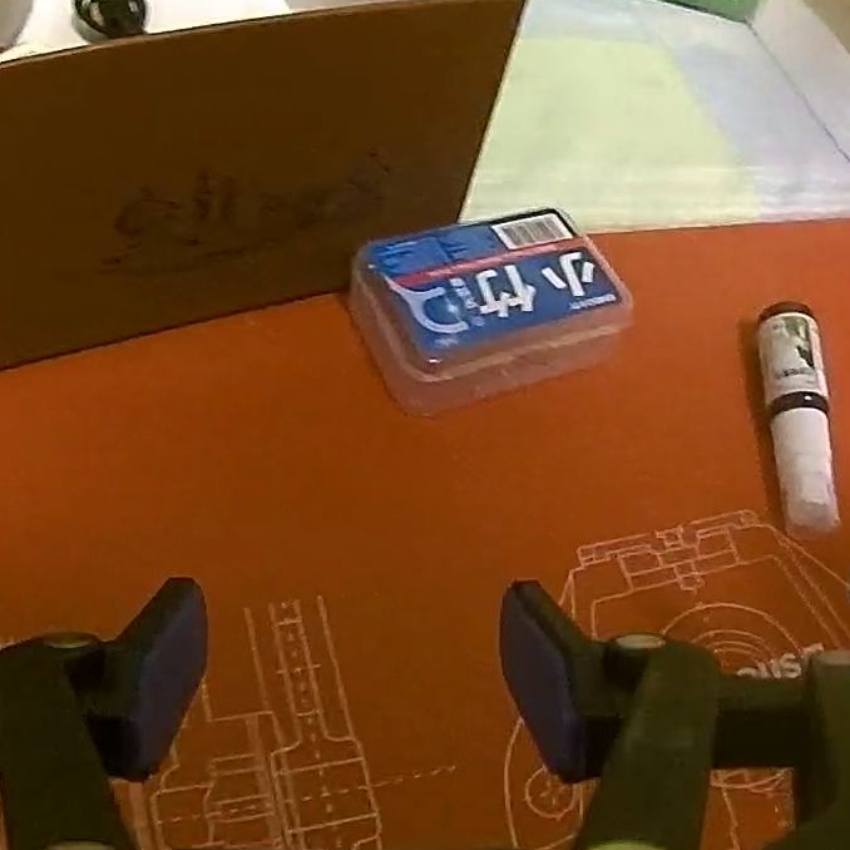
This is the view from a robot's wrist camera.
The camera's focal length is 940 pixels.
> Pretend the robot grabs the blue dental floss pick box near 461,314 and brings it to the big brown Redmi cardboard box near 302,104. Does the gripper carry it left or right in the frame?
Left.
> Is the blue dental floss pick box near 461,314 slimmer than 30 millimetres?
No.
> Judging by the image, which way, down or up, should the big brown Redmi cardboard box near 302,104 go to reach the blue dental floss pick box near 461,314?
Down.
